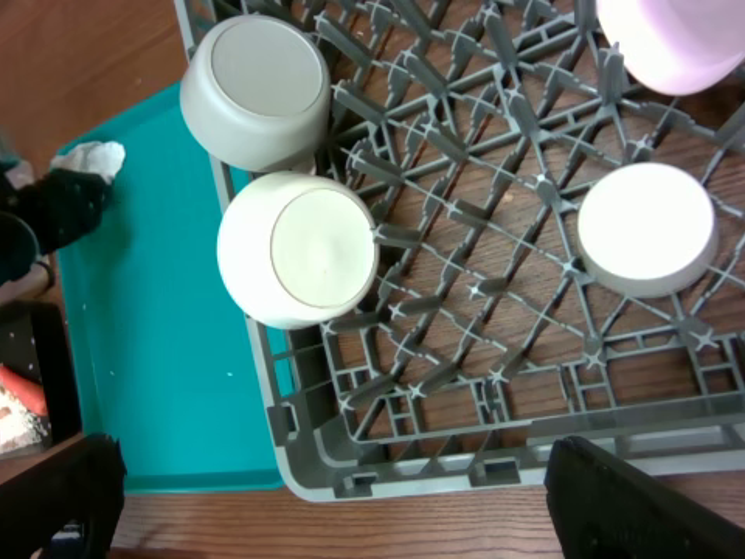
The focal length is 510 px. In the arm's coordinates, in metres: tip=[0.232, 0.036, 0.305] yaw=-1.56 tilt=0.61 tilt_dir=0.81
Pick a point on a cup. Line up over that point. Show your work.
Cup: at (644, 227)
Where the gripper would land: (522, 317)
Offset right in the image ≈ 0.067 m
Offset up in the image ≈ 0.056 m
Image right, in the arm's axes = (cos(yaw), sin(yaw)) = (cos(-1.56), sin(-1.56)) = (0.011, -1.000)
Image up, in the arm's axes = (-sin(yaw), cos(yaw)) = (1.000, 0.011)
Move = offset right × image right + offset up × image up = 0.067 × (0.011, -1.000) + 0.056 × (1.000, 0.011) = (0.057, -0.066) m
New position = tip + move = (0.232, 0.036) + (0.057, -0.066) = (0.289, -0.030) m
Distance to move = √(0.057² + (-0.066)²) = 0.087 m
Lined up before the move (within 0.02 m)? 0.087 ≥ 0.02, so no
